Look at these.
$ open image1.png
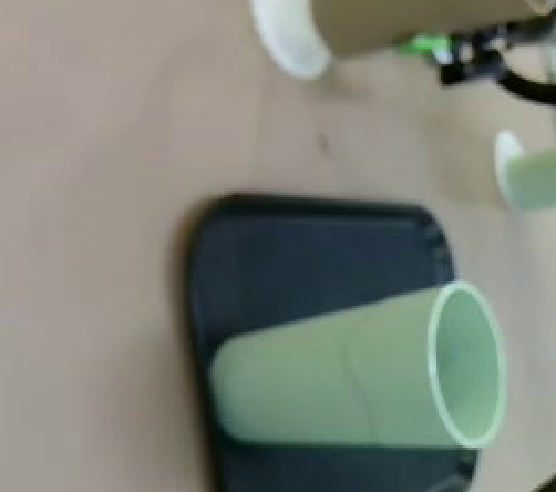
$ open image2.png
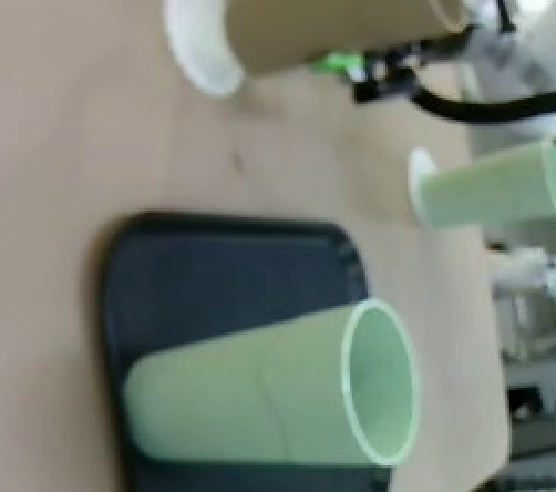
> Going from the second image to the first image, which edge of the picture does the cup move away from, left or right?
left
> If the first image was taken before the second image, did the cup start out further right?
yes
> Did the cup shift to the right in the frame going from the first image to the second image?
no
